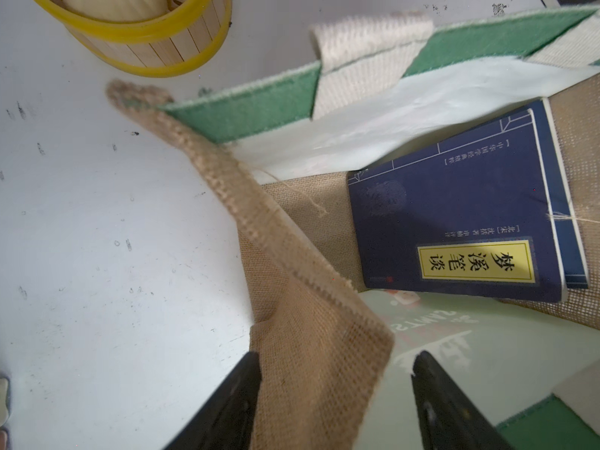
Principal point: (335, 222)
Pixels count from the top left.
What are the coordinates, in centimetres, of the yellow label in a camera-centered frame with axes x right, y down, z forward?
(12.1, 3.2, 20.6)

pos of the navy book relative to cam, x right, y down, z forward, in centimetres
(10.4, -0.8, 21.5)

